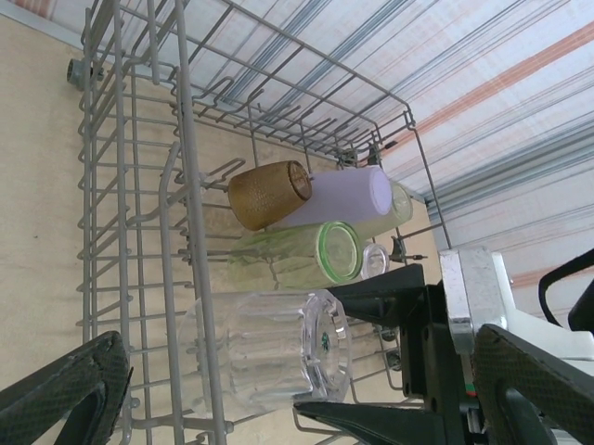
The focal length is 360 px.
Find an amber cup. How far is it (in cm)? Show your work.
Position in the image: (269, 193)
Edges: (232, 209), (308, 176)
Size in the image = √((308 − 232)² + (209 − 176)²) = 83 px
Real size ≈ 9.7 cm
Depth = focal length × real size / size in the image = 360 × 9.7 / 83 = 42.1 cm
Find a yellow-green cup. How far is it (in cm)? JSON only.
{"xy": [297, 255], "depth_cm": 34.5}
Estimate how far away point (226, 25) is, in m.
0.470
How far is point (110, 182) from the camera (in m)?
0.395
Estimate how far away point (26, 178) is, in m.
0.344
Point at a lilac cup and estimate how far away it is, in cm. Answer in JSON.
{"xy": [345, 196], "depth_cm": 43.7}
